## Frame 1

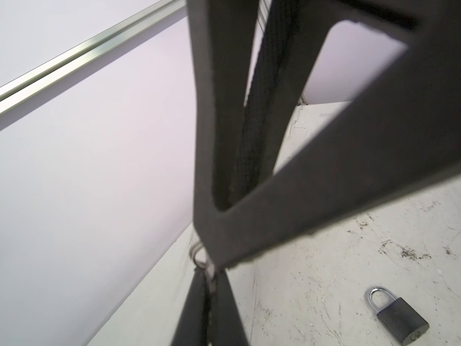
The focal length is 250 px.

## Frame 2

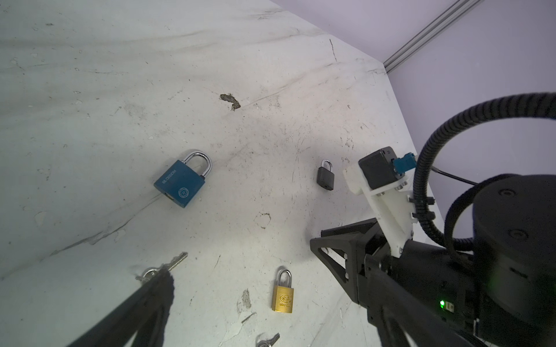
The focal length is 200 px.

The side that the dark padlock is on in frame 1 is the right.
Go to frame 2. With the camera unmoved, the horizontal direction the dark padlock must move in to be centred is right.
